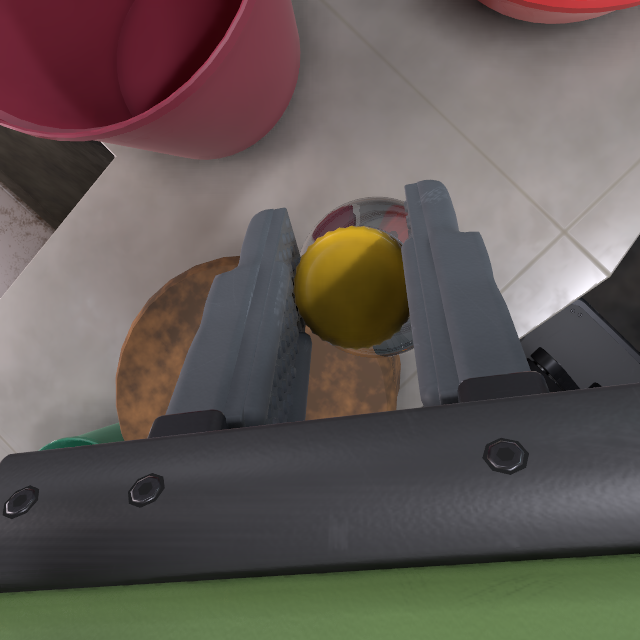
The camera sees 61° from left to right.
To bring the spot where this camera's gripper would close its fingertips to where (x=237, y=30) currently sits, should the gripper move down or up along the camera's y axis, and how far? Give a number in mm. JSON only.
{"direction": "up", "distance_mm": 150}

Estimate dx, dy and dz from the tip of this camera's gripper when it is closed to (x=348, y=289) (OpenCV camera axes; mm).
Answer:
(-2, 15, -19)

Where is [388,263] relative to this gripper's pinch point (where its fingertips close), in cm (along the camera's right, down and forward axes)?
(0.7, 0.9, -2.1)

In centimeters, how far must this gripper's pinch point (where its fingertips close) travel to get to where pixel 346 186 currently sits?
40.9

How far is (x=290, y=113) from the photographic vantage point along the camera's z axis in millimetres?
546

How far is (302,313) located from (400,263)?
0.03 metres

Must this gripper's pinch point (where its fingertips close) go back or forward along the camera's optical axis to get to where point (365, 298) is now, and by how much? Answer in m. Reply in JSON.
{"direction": "back", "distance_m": 0.019}

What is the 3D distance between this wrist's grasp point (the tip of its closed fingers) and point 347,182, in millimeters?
409

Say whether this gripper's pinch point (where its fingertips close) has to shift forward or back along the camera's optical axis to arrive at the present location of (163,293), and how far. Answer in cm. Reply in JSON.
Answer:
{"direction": "forward", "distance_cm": 26.6}

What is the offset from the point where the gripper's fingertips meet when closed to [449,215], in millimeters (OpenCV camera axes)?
(20, -1, -28)

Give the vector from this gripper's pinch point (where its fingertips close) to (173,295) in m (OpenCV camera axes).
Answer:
(-0.122, 0.004, 0.265)

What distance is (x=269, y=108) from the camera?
49.5 centimetres

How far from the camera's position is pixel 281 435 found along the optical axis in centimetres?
6.9

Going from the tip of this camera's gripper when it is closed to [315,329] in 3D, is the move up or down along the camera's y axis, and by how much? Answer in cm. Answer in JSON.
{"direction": "down", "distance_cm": 2.5}

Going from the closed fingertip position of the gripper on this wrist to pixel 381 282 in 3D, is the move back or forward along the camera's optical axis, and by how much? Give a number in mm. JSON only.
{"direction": "back", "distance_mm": 20}

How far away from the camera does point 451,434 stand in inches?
2.50

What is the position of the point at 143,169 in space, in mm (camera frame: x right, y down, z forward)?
(-189, -161, 578)

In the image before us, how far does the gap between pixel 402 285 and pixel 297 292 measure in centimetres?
2.6

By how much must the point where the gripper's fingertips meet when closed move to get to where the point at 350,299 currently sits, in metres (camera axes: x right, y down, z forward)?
(-0.002, 0.017, -0.019)

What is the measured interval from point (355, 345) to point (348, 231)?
2.8cm
